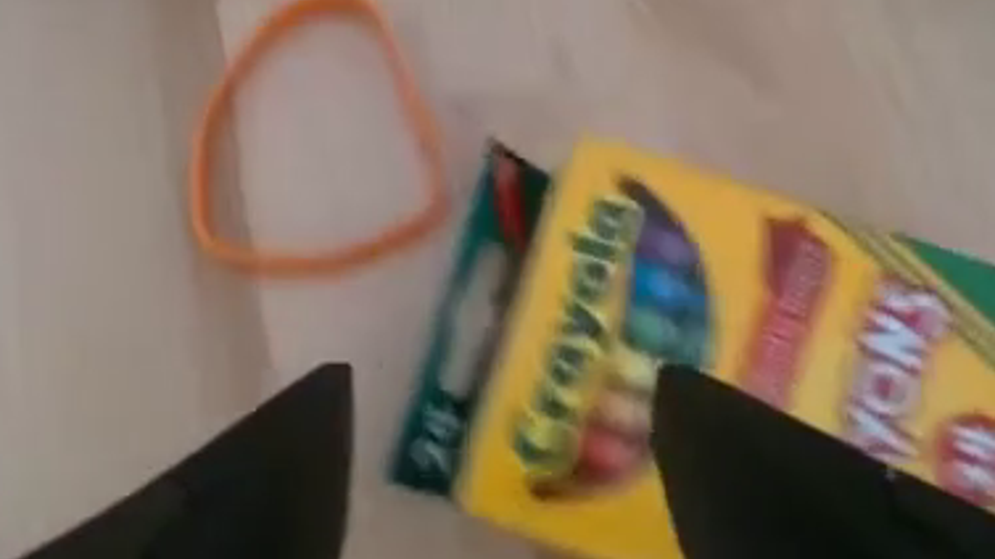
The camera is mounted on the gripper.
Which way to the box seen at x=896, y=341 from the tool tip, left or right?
Right.

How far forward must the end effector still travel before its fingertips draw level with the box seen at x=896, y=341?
3.8 centimeters.

